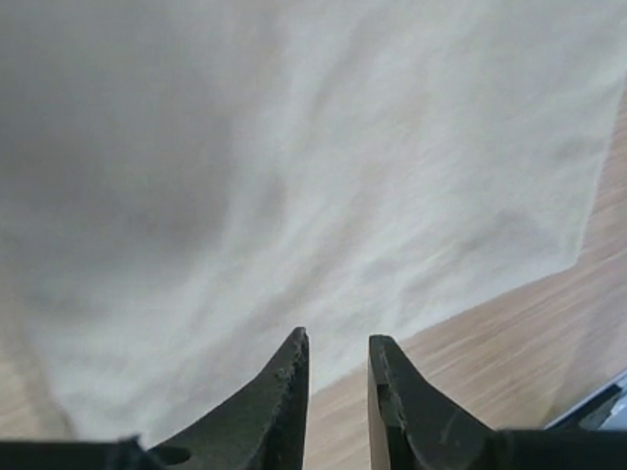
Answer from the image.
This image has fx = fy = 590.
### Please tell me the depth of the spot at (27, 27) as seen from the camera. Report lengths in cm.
12.0 cm

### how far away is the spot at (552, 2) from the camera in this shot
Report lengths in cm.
19.2 cm

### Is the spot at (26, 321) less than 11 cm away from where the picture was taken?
no

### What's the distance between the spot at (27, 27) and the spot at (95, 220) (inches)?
1.8 in

